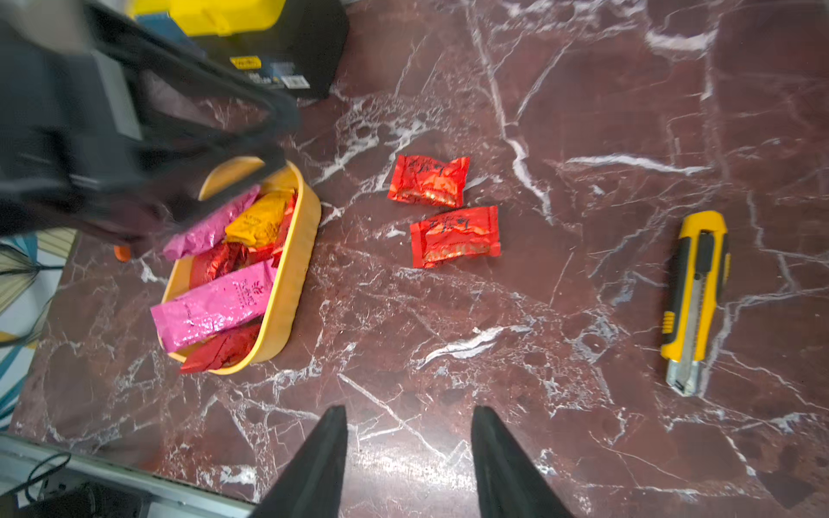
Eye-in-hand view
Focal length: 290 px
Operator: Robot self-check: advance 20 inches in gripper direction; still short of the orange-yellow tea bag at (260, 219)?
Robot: no
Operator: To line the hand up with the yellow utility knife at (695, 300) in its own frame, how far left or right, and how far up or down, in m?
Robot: right by 0.253, then down by 0.061
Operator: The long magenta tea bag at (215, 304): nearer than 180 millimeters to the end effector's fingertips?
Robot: no
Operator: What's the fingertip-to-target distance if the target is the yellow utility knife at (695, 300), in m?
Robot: 0.302
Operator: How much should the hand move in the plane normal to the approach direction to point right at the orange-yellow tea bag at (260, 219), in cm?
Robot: left by 18.7, then down by 3.9
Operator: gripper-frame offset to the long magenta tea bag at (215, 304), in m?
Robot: left by 0.222, then down by 0.109, then forward by 0.210
